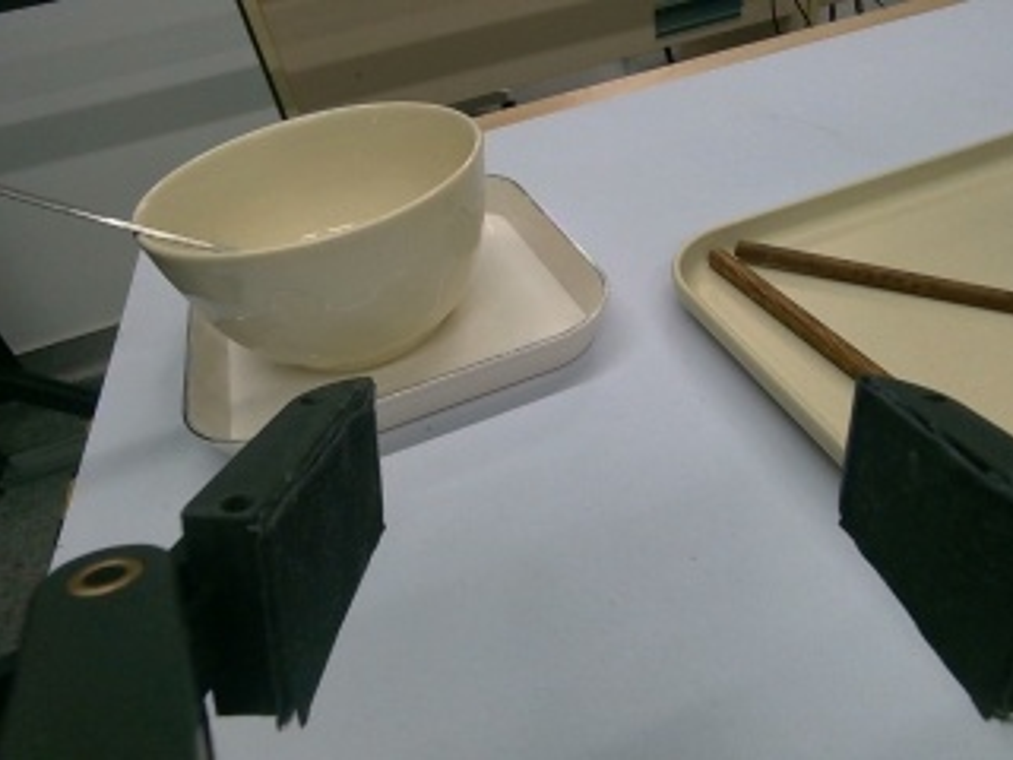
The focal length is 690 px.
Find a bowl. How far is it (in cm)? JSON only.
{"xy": [337, 197], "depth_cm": 28.9}
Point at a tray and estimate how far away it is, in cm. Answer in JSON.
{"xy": [539, 340], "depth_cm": 22.7}
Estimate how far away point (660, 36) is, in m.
1.50
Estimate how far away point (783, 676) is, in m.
0.15
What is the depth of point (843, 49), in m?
0.46
